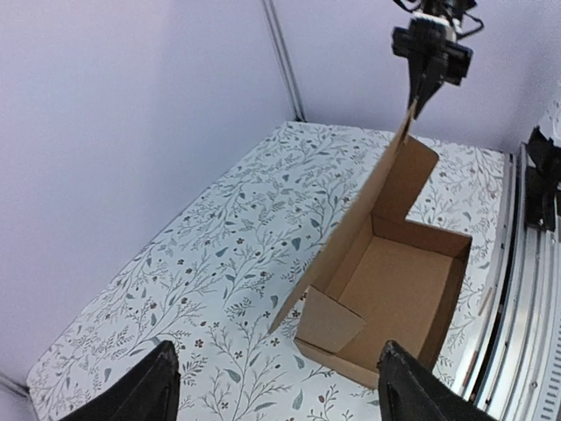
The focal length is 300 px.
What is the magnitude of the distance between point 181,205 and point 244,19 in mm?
565

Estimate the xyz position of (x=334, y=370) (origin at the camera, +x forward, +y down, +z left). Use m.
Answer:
(0.377, 0.234, -0.080)

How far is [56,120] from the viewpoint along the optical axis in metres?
0.46

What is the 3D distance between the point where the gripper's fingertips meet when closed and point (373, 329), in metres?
0.37

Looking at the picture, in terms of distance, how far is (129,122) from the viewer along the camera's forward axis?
1.948ft

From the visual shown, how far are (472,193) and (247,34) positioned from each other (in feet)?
2.40

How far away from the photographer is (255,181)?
77.6 cm

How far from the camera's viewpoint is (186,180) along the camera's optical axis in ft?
2.49

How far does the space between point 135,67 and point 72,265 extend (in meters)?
0.46

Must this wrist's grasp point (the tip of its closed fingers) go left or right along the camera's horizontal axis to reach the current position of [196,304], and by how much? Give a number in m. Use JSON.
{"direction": "left", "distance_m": 0.154}

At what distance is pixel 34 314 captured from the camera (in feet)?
1.60

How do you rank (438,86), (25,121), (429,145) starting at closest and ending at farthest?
1. (438,86)
2. (25,121)
3. (429,145)

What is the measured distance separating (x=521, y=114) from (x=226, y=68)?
80.1cm

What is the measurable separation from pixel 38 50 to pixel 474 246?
891 millimetres

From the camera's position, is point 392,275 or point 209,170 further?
point 209,170

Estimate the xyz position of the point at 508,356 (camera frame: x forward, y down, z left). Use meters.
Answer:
(0.300, 0.214, -0.327)

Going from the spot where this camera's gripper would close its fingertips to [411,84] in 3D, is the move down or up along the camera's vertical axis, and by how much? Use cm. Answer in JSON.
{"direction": "up", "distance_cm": 19.6}

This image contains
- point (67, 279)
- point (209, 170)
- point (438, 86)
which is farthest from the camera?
point (209, 170)

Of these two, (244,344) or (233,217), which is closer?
(244,344)

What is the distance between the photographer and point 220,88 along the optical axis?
765mm

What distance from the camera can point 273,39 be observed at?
33.78 inches

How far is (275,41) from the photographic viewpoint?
86.1 centimetres

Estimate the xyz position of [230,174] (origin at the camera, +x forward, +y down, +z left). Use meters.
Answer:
(0.839, -0.087, 0.137)

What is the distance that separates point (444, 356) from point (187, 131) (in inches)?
28.52

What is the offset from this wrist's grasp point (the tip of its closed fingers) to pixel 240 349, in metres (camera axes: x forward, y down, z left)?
(0.350, 0.179, 0.061)

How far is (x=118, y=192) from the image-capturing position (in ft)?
2.02

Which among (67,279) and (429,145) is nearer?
(67,279)
